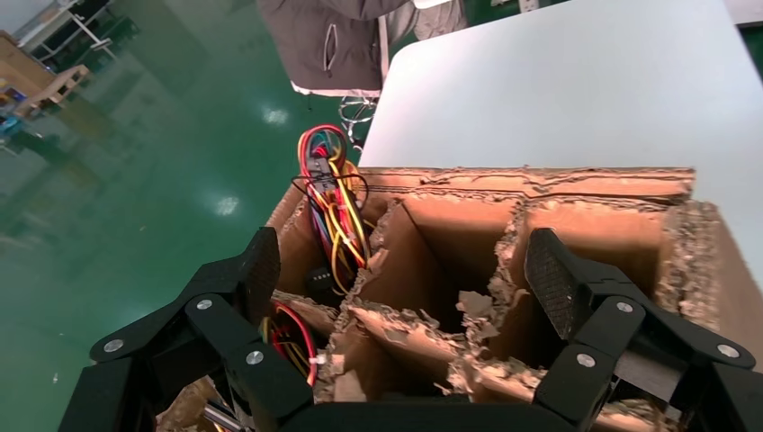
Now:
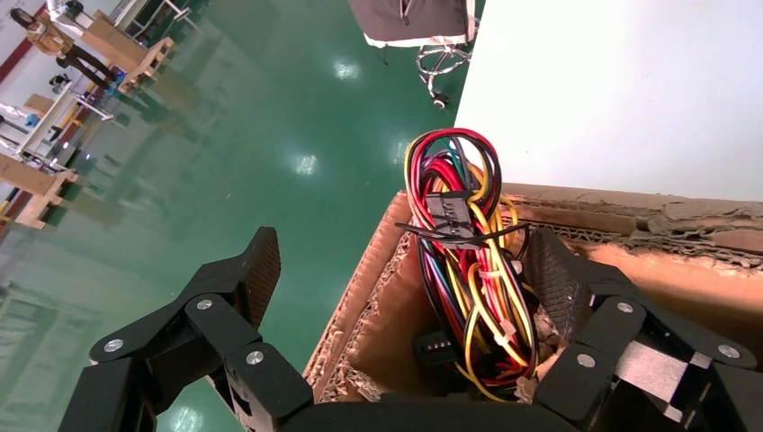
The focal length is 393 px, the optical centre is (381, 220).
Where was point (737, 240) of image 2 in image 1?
[461, 183]
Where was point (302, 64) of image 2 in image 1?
[229, 105]
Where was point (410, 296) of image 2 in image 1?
[303, 244]
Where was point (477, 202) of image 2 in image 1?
[333, 161]
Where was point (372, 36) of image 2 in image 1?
[298, 84]
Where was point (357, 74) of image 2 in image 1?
[284, 118]
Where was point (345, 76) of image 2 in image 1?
[272, 120]
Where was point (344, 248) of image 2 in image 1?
hidden
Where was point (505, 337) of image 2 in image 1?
[349, 240]
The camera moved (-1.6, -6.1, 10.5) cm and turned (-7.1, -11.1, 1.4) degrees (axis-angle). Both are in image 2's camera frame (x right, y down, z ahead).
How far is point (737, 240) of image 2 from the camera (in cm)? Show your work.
Same point in image 1: (461, 183)
Lens distortion: small
Corrected for the turn = (461, 183) rotated by (7.1, 11.1, -1.4) degrees = (546, 126)
Parallax in x = 546 - 737 = -191 px
Pixels from centre = 546 - 381 = 165 px
Depth = (focal length × move right - pixels from centre × move ahead) / parallax = (393 × (-1.6) - 165 × 10.5) / (-191) = (-628.8 - 1732.5) / (-191) = -2361.3 / (-191) = 12.4 cm
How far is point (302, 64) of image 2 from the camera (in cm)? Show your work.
Same point in image 1: (229, 105)
Lens distortion: small
Corrected for the turn = (229, 105) rotated by (7.1, 11.1, -1.4) degrees = (304, 61)
Parallax in y = 61 - 64 = -3 px, too small to triangulate
Depth by eye ≈ 267.7 cm
